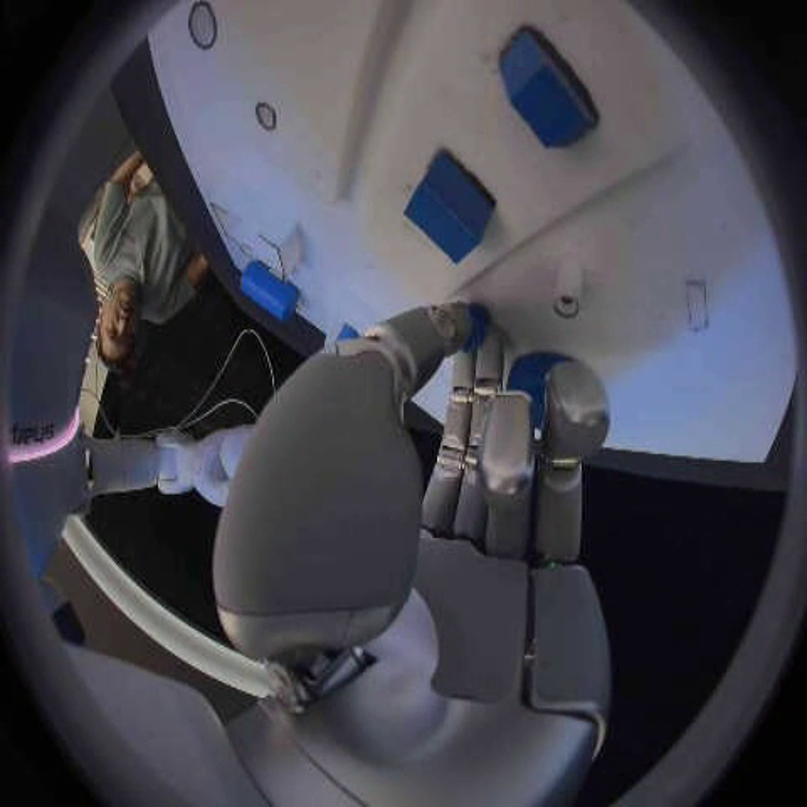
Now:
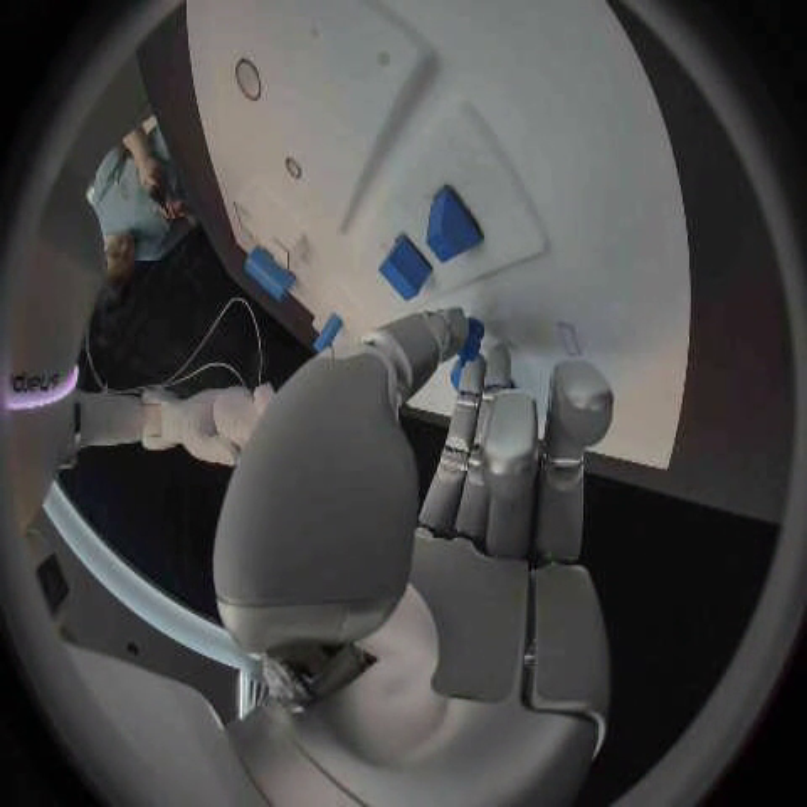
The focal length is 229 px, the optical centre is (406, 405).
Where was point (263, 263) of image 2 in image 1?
[259, 278]
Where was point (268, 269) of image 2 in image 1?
[265, 285]
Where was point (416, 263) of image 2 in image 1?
[468, 194]
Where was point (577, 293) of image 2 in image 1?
[715, 228]
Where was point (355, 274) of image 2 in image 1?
[367, 260]
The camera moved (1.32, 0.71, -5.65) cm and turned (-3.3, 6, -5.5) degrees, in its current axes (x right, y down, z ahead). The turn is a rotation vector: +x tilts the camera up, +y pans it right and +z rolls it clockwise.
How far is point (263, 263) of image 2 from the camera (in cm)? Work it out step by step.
In image 1: (259, 278)
Lens distortion: too large to triangulate
Estimated depth ~ 23.1 cm
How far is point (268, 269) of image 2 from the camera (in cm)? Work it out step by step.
In image 1: (265, 285)
Lens distortion: too large to triangulate
Estimated depth ~ 23.6 cm
